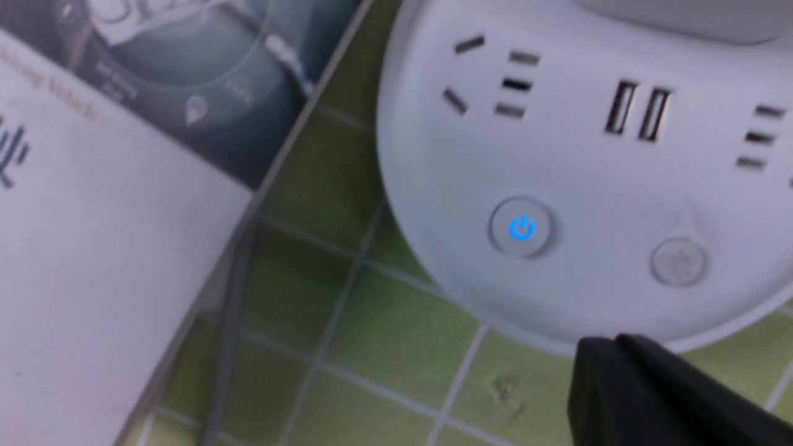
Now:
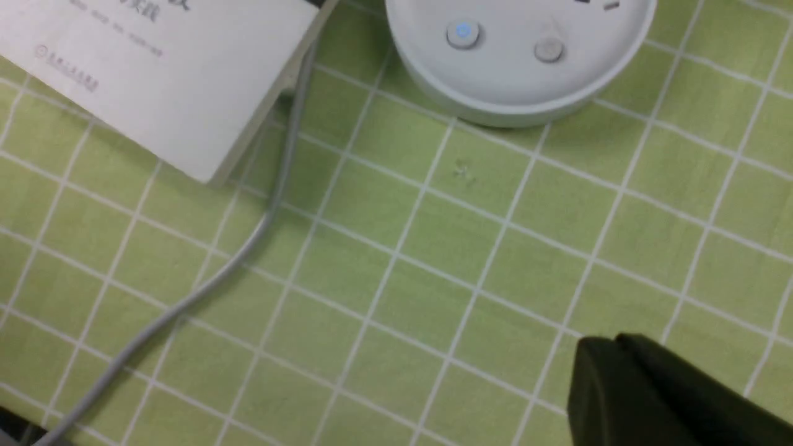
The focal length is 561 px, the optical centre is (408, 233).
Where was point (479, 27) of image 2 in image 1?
[552, 221]
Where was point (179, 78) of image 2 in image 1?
[7, 315]
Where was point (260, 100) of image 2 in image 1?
[154, 359]
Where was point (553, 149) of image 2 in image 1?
hidden
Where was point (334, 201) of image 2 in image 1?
[301, 433]
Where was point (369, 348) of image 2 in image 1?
out of view
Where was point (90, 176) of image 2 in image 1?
out of view
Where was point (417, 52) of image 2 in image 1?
[435, 251]
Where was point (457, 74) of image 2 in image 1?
[507, 297]
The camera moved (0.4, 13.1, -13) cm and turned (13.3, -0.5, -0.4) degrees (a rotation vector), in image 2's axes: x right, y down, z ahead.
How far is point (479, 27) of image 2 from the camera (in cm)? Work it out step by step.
Same point in image 1: (552, 221)
Lens distortion: small
Corrected for the turn = (552, 221) rotated by (-13.3, 0.5, 0.4) degrees = (560, 354)
Parallax in y = 354 - 27 = 327 px
Pixels from centre = 354 - 233 = 121 px
Depth = (focal length * move down - pixels from centre * move ahead) / parallax = (561 * 13.1 - 121 * (-13)) / 327 = (7349.1 - (-1573)) / 327 = 8922.1 / 327 = 27.3 cm
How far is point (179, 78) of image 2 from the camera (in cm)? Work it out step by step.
Same point in image 1: (7, 315)
Lens distortion: small
Corrected for the turn = (7, 315) rotated by (-13.3, 0.5, 0.4) degrees = (-12, 451)
Parallax in y = 451 - 78 = 373 px
Pixels from centre = 451 - 233 = 218 px
Depth = (focal length * move down - pixels from centre * move ahead) / parallax = (561 * 13.1 - 218 * (-13)) / 373 = (7349.1 - (-2834)) / 373 = 10183.1 / 373 = 27.3 cm
